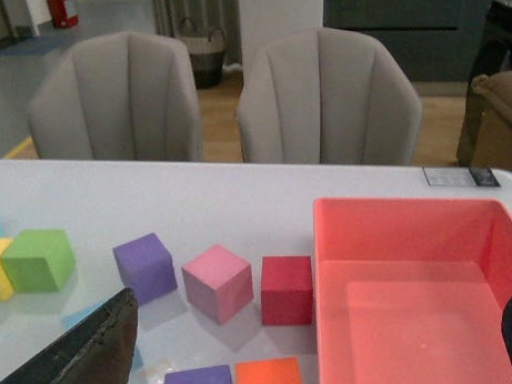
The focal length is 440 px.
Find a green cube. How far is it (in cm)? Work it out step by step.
Position in the image: (37, 262)
Opposite edges: (37, 230), (37, 291)
Size in the image = 291 − 230 = 61 px
Physical size ≈ 8.3 cm
Distance = focal length × physical size ÷ size in the image = 440 × 8.3 ÷ 61 = 59.9 cm
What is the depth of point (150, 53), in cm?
113.8
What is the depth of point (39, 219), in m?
0.74
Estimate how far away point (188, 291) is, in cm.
56.3
